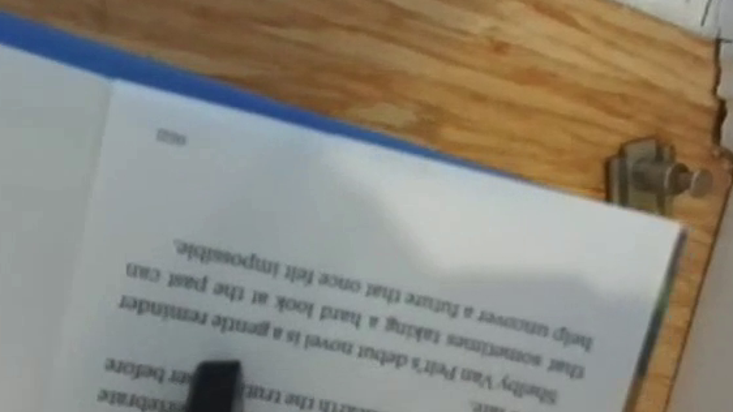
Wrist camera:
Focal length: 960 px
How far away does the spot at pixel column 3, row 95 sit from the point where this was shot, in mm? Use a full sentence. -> Relative to the camera, the spot at pixel column 3, row 95 sits at a depth of 143 millimeters.
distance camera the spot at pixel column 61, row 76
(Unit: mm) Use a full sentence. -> The depth of the spot at pixel column 61, row 76 is 144 millimeters.
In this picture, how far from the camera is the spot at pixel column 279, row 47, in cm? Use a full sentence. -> In camera coordinates, the spot at pixel column 279, row 47 has a depth of 21.9 centimeters.
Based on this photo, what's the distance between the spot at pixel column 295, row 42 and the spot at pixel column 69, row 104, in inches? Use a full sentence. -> distance from the spot at pixel column 295, row 42 to the spot at pixel column 69, row 104 is roughly 3.3 inches
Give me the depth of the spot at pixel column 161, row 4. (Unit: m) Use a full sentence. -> From the lens, the spot at pixel column 161, row 4 is about 0.204 meters away.
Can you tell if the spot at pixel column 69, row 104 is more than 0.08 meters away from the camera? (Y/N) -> Y
